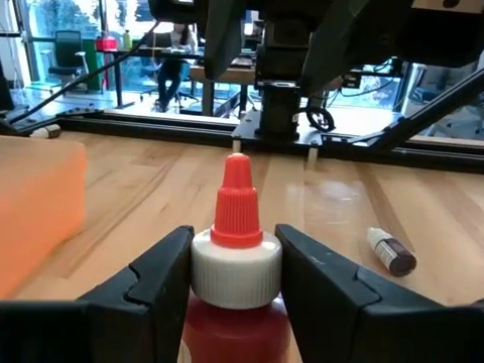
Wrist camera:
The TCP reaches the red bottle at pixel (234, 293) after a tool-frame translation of 2 millimetres to the left, 1 millimetre down and 25 millimetres back.
